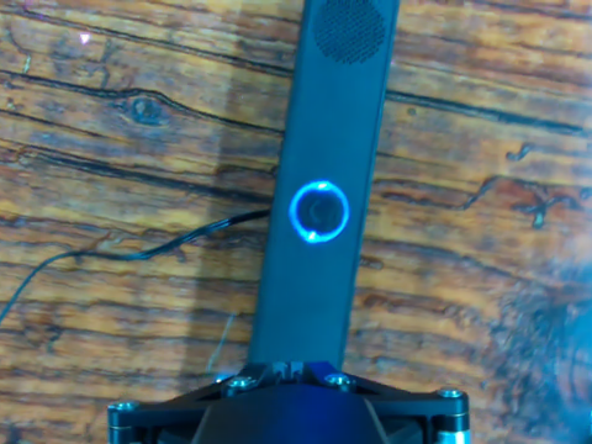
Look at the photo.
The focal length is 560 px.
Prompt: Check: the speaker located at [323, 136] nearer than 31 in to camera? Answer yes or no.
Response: yes

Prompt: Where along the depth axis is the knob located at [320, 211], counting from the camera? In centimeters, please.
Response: 34.4 cm or so.

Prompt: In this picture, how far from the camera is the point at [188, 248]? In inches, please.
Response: 15.7 in or so.

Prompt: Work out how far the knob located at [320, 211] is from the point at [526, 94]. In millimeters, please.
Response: Looks like 186 mm.

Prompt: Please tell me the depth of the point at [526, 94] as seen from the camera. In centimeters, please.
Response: It's 40.8 cm away.

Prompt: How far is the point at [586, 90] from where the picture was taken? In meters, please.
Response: It's 0.408 m away.

